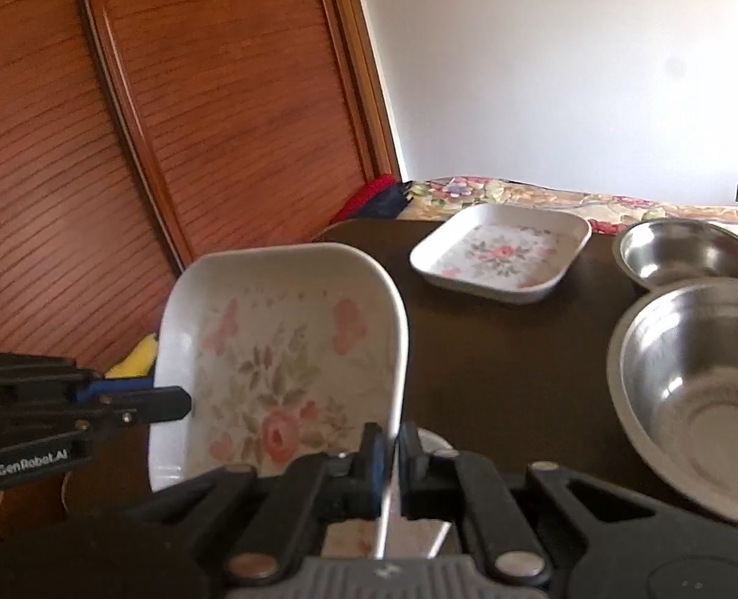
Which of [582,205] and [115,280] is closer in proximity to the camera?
[115,280]

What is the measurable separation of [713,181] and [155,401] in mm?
2144

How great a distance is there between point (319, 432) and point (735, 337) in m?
0.268

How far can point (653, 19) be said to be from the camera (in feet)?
4.338

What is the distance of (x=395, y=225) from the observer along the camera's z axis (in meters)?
0.534

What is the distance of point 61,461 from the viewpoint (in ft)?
0.494

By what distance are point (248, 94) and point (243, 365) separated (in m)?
0.971

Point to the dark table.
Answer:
(516, 348)

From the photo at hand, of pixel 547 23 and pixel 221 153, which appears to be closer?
pixel 221 153

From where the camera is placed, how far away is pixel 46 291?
2.099 feet

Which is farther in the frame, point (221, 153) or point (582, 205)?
point (582, 205)

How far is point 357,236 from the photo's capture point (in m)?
0.529

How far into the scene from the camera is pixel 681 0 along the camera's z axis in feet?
3.902

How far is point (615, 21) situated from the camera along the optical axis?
4.694ft

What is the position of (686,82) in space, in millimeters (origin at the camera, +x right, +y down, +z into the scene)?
(1275, -926, 1382)

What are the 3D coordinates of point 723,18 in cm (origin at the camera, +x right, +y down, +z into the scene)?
(134.9, -115.2, 111.2)

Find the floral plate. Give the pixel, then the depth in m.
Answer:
(289, 366), 0.177 m

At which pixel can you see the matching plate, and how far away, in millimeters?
(500, 253), 411 millimeters

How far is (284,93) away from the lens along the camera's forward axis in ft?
3.485

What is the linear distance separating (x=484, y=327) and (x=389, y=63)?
226.6cm
